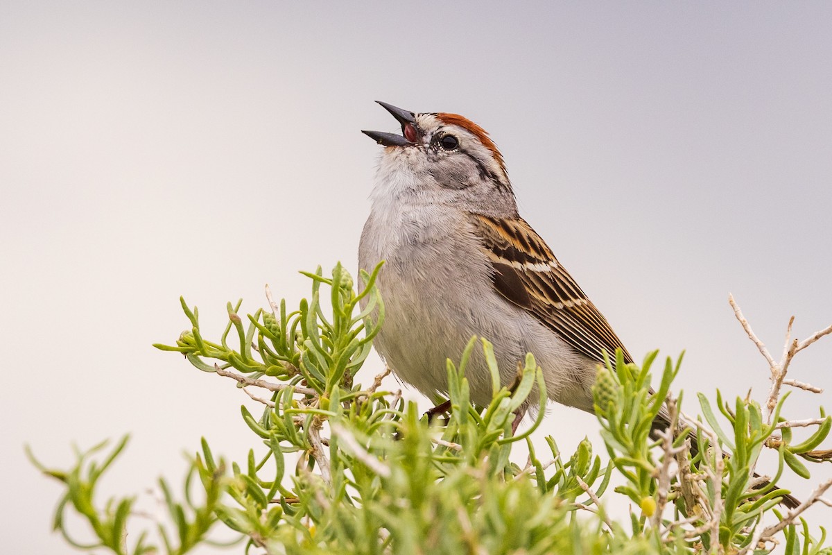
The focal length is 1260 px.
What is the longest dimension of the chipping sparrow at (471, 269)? 130 mm.
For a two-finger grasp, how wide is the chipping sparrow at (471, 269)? 43 mm.
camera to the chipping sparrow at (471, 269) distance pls 275 mm.
